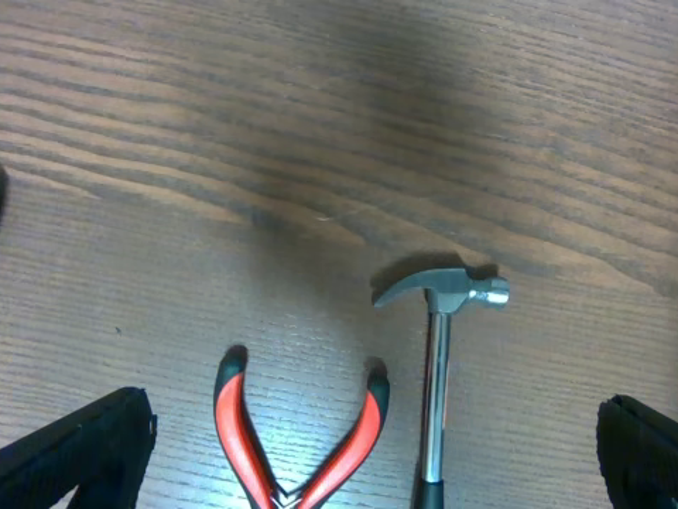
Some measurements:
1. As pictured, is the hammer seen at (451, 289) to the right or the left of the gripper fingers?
right
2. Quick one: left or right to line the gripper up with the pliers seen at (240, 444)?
left
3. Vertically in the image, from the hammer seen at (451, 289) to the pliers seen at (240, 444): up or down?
down
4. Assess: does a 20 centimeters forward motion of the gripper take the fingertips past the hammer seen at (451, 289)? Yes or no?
yes
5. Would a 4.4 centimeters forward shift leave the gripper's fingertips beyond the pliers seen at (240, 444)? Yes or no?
no
